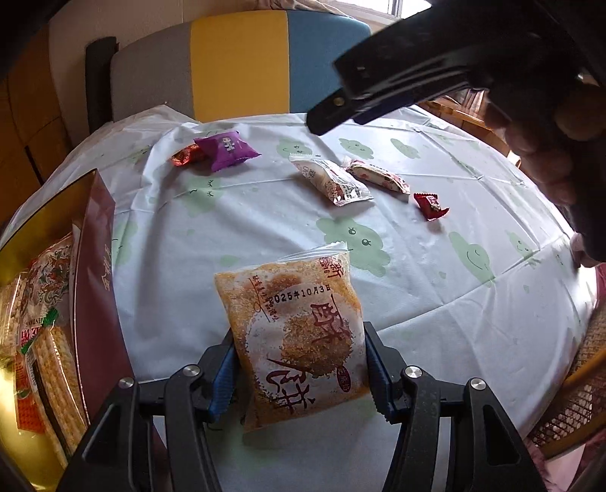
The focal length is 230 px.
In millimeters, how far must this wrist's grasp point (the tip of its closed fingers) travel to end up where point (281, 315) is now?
37

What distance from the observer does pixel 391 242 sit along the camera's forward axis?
17.9 cm

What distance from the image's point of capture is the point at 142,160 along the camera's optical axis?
0.252 meters

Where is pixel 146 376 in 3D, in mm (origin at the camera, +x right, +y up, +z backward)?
(-90, -65, -101)

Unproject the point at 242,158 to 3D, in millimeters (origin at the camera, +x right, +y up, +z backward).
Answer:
(-62, 114, -226)

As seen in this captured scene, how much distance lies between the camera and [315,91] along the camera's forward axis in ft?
2.401

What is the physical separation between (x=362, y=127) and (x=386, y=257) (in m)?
0.300

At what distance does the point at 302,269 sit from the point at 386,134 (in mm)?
363

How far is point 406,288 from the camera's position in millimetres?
151

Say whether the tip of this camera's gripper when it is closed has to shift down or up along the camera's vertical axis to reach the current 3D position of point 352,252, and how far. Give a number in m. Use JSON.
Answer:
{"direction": "up", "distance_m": 0.044}

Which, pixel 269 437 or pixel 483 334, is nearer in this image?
pixel 269 437

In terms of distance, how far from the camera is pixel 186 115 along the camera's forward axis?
0.678m

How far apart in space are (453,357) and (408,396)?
84 millimetres

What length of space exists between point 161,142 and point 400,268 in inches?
13.83

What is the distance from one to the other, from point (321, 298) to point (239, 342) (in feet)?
0.133

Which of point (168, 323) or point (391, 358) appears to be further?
point (168, 323)

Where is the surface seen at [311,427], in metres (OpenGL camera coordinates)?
(0.005, -0.081, -0.095)

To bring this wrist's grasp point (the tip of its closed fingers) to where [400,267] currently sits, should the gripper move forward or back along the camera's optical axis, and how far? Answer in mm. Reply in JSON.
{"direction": "forward", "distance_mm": 33}

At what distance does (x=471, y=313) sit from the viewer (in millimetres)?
138

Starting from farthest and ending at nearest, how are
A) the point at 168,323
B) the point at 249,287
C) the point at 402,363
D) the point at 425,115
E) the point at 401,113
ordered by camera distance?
the point at 401,113 → the point at 425,115 → the point at 168,323 → the point at 249,287 → the point at 402,363

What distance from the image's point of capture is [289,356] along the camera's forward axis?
91 mm

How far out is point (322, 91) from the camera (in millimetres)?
738

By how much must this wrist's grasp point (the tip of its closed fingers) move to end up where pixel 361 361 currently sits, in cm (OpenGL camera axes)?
(2.6, -0.8, 3.8)

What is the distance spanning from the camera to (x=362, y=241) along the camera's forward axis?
0.580ft

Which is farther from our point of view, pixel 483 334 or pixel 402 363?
pixel 483 334

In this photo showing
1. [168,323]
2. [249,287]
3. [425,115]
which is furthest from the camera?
[425,115]

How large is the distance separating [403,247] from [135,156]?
38.4cm
